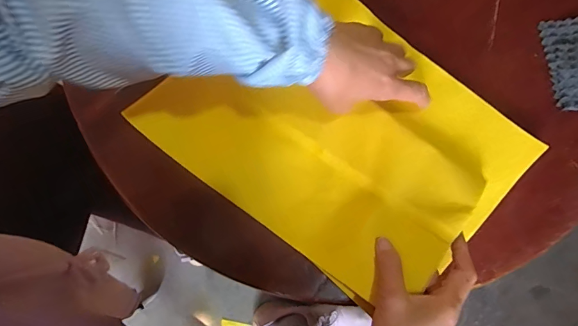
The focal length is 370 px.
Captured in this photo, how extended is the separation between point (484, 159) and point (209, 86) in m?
0.315

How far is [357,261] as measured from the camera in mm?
362

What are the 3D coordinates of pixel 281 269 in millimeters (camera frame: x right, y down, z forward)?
(-8, 119, 414)

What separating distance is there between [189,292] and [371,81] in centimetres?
73.7

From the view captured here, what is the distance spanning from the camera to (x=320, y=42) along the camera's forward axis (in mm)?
279

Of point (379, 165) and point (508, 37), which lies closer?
point (379, 165)

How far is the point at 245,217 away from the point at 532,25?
431mm

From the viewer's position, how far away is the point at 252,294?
2.927 ft

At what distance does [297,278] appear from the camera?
406 mm

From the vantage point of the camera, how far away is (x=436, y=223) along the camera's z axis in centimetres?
36.1

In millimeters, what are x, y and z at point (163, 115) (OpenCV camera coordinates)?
(-139, -53, 420)

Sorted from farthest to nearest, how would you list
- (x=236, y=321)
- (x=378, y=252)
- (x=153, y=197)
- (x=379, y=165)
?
(x=236, y=321) → (x=153, y=197) → (x=379, y=165) → (x=378, y=252)

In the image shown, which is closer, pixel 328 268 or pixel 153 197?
pixel 328 268

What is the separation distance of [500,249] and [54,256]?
419 mm

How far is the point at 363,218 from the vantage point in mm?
378

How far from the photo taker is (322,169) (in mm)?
404

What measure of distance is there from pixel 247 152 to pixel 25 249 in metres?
0.220

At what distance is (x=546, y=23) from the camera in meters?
0.446

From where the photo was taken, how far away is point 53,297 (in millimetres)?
250

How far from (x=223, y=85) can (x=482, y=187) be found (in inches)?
11.90

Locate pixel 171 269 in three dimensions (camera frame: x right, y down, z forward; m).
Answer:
(-0.275, 0.250, 0.892)

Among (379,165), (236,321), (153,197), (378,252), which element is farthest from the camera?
(236,321)

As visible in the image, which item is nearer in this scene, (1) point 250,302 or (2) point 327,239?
(2) point 327,239
